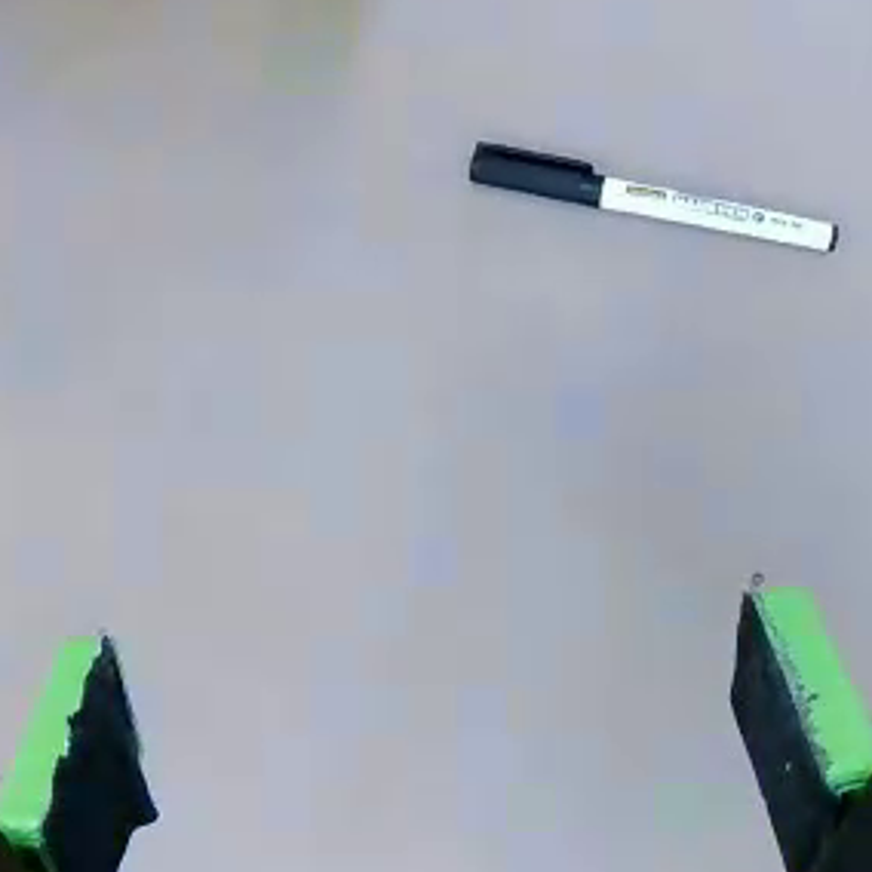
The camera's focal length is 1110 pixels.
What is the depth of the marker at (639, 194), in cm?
41.3
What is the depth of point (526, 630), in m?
0.43
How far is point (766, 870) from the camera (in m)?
0.40
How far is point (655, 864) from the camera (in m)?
0.42
